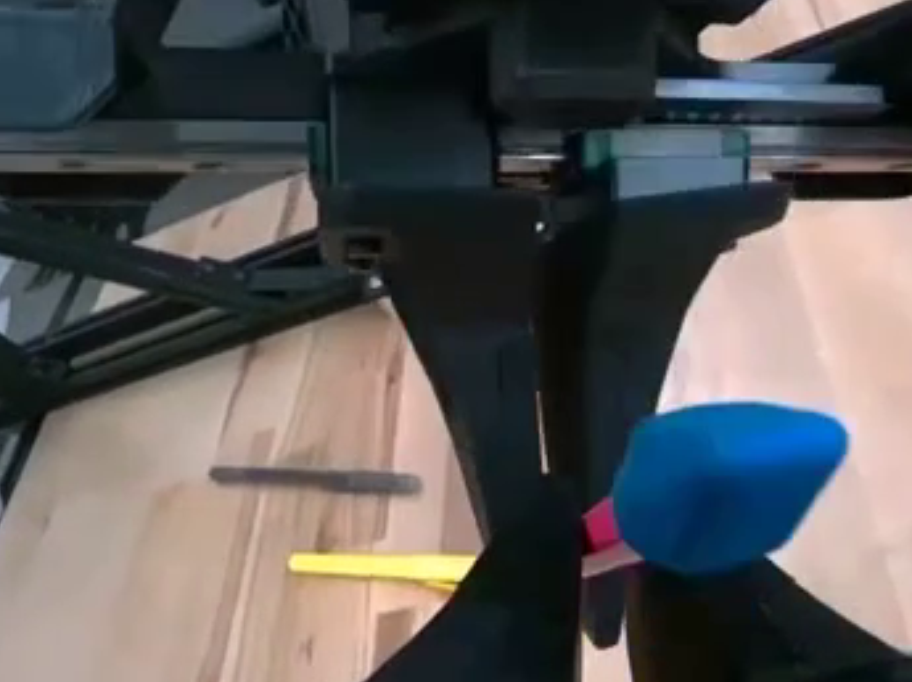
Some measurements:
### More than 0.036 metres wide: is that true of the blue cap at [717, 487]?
no

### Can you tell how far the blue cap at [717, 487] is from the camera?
Maybe 70 millimetres.

